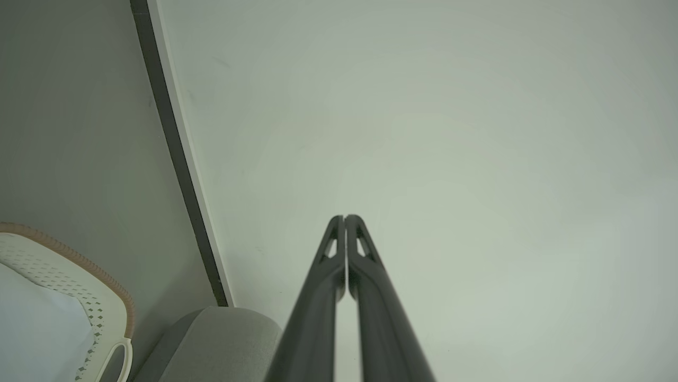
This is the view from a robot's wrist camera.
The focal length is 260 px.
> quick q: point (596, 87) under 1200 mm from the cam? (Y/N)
Y
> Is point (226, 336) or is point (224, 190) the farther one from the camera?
Point (224, 190) is the more distant one.
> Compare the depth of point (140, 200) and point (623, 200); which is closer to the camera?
Point (140, 200), it seems.
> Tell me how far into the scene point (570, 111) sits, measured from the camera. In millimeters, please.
I'd estimate 626 mm.
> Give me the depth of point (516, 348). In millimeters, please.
1066 mm or so.
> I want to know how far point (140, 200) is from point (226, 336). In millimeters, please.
About 399 mm.
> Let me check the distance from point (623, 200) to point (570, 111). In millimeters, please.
About 359 mm apart.
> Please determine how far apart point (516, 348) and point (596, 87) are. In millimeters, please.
Around 1028 mm.
